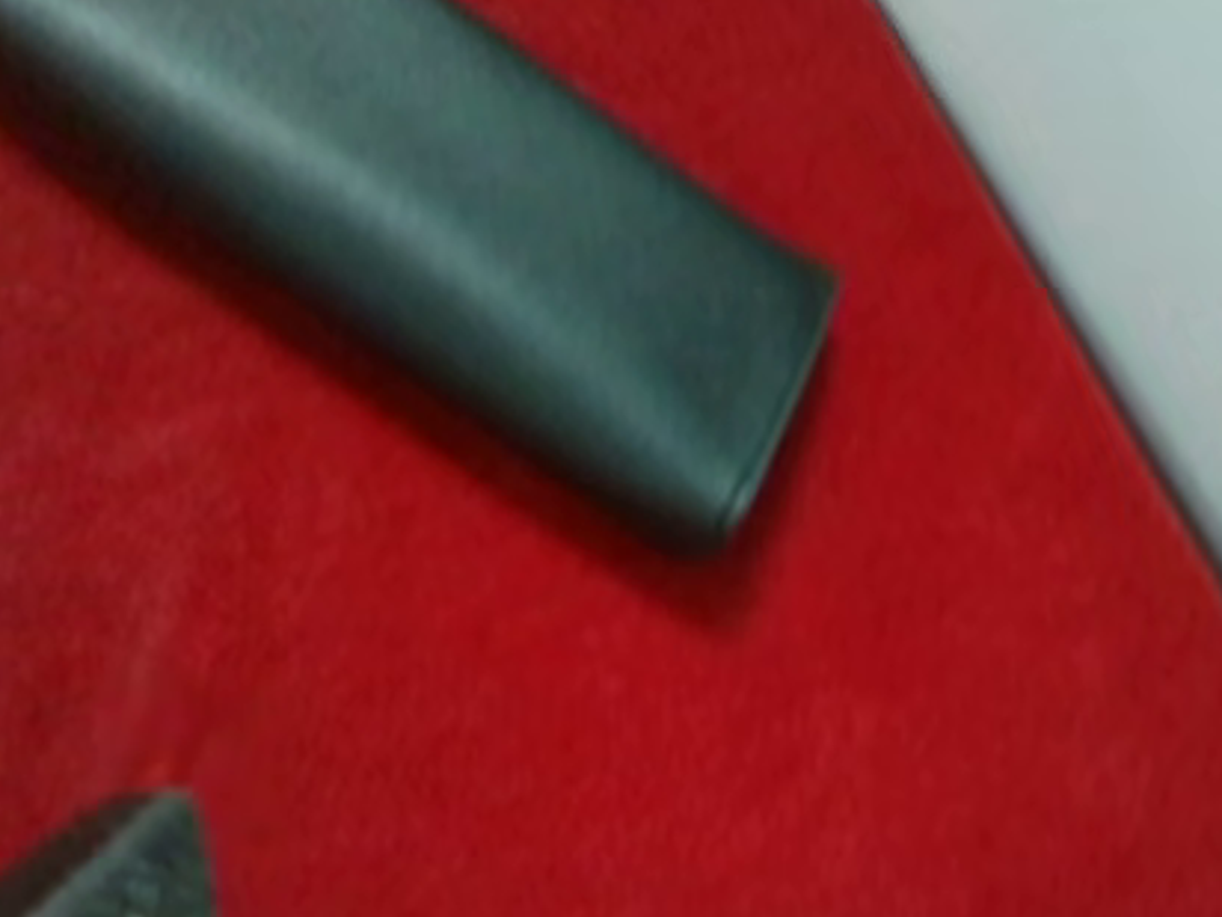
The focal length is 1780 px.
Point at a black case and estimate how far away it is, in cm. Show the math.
Position in the image: (387, 164)
Edge pixels: (303, 294), (493, 32)
Size in the image = √((493 - 303)² + (294 - 32)²) = 324 px
Actual size ≈ 6.6 cm
Depth = focal length × actual size / size in the image = 1780 × 6.6 / 324 = 36.3 cm
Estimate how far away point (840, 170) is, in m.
0.420
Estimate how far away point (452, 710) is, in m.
0.369
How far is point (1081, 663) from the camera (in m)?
0.420
